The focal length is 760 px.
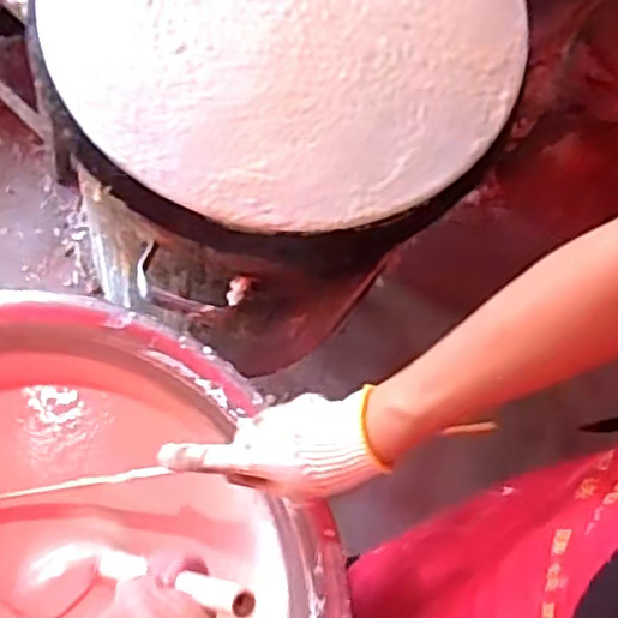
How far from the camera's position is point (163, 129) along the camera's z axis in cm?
56.5

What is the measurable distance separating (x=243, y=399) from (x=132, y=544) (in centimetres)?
18.2

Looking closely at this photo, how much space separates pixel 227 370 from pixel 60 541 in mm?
225

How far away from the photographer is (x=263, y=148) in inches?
22.56

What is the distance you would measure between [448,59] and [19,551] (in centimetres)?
55.6

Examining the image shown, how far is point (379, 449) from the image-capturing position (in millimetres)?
526

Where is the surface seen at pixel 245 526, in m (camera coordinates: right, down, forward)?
(-0.063, 0.208, 0.703)

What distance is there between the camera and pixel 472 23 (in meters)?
0.659

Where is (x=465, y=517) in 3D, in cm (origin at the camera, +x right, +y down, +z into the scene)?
(14.9, 21.1, 77.0)

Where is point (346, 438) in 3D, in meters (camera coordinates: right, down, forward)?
(0.023, 0.095, 0.550)

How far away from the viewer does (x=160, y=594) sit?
496 mm

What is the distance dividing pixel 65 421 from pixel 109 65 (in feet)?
1.063

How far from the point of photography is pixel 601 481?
504 mm

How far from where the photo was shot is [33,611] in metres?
0.648

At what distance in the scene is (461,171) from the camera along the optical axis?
0.604 meters

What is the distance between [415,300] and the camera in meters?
1.632

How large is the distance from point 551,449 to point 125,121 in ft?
2.656

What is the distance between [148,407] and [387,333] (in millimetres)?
962
